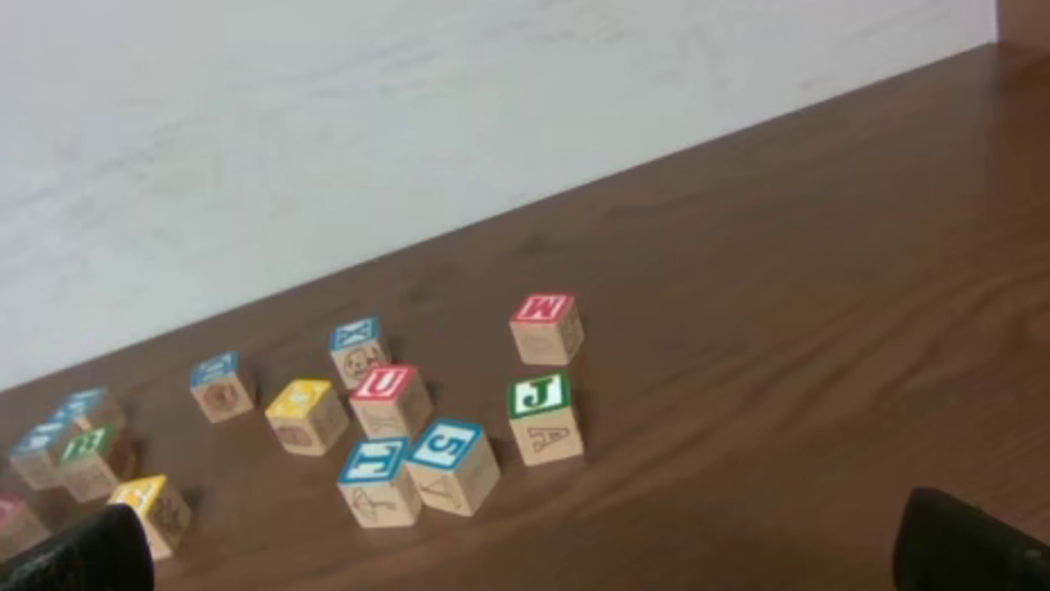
When the block at (376, 485) is moved to the cube at (539, 397), does it go right or left in the photo? -> Right
Does the block at (376, 485) come in wider than 0.05 m? True or false? -> False
